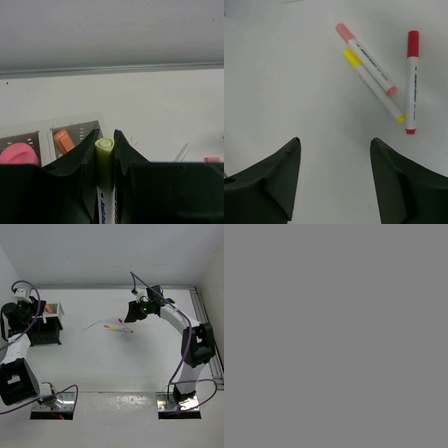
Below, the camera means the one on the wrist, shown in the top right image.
- how far do I still have to push forward to be even with the pink marker at (366, 58)
- 149 mm.
- Tell me which way, left or right, the TCP should go for the red marker at (411, 81).
- Right.
- Is the yellow marker at (373, 86) inside 200 mm of the manipulator's finger tips?
- Yes.
- How far should the hand move laterally to line up with the pink marker at (366, 58)?
- 39 mm to the right.
- Still short of the red marker at (411, 81) after the jaws advance 240 mm straight ahead?
- No.
